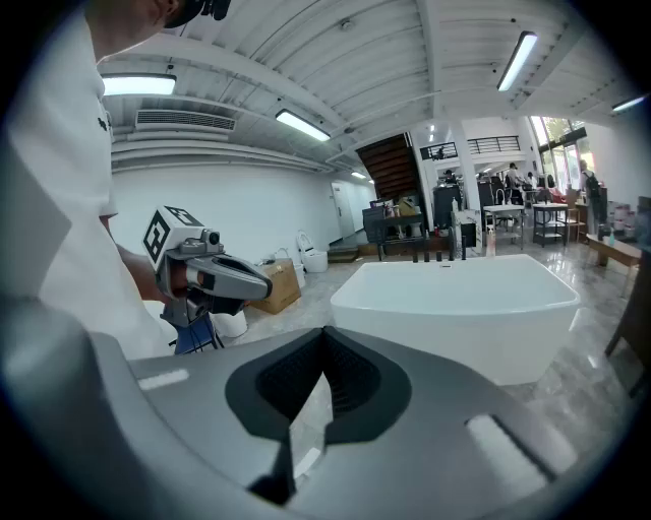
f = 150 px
how far between the point at (225, 342) and the point at (288, 234)
(Unit: metres) Number only.

2.43

Estimate, in the real 3D scene, the distance from the point at (204, 284) to the point at (259, 232). (Unit: metres) Number only.

2.89

Compute the depth of the point at (225, 342) in camera coordinates. (Unit: metres) Number only.

1.58

Find the depth of the point at (288, 234). (Unit: metres) Number only.

3.38

What's the camera's distance to the point at (204, 284) in metres? Number only.

0.15

Less than 5 m between the lens and the point at (259, 232)?

yes

So how much further back is the point at (320, 232) than the point at (204, 163), then in metres? Number only.

2.53

